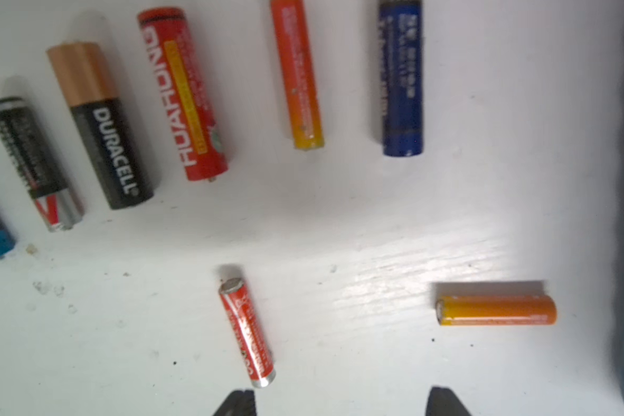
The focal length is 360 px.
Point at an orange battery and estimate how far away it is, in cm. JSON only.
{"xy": [494, 310], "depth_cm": 13.3}
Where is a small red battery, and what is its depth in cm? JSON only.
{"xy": [247, 332], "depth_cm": 13.5}
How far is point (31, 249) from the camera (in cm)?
13.3
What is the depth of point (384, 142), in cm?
11.3
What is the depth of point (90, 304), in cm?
14.0
